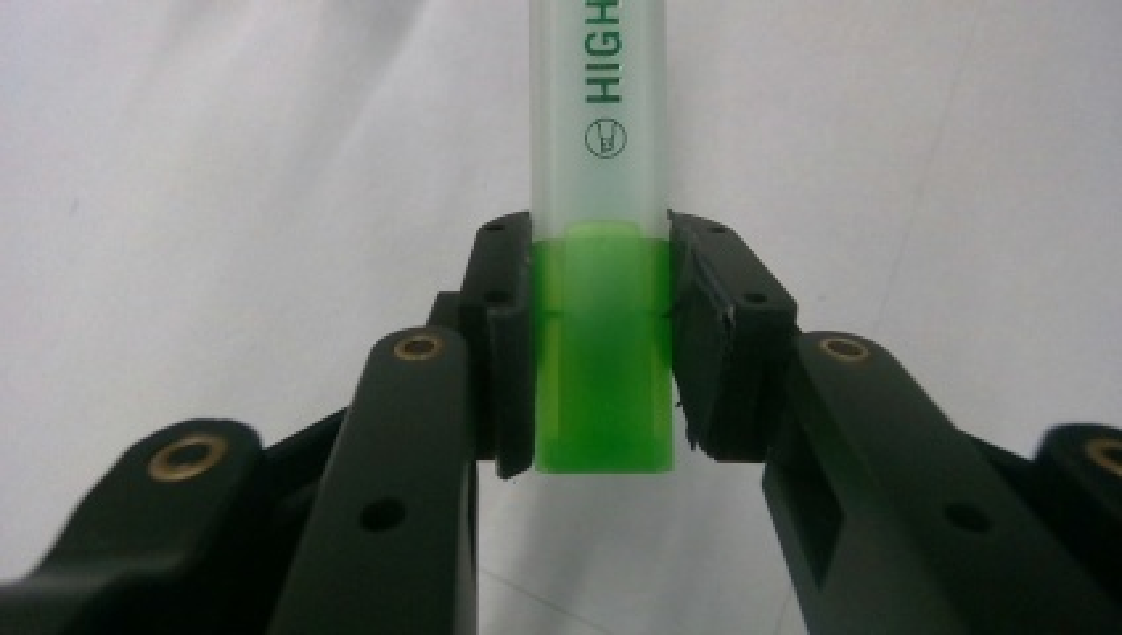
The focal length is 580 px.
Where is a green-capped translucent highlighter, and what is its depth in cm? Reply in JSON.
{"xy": [602, 250], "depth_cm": 9.1}
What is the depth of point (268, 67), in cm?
17.2
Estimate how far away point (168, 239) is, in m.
0.159
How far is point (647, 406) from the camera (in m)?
0.092
